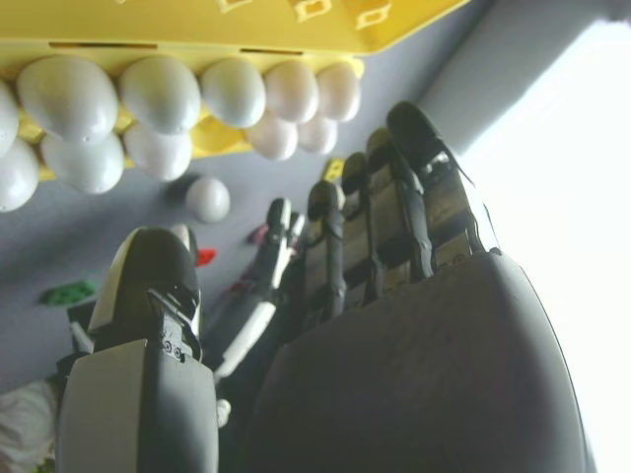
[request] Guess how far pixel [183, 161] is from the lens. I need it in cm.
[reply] approximately 20.3 cm
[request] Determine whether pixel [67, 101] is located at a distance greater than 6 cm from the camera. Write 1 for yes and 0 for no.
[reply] 1
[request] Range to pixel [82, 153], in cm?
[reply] approximately 16.3 cm
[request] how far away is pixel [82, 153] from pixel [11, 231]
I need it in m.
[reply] approximately 0.151 m
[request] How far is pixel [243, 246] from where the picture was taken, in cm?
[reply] approximately 52.6 cm
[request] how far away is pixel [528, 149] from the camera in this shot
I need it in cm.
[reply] approximately 33.1 cm
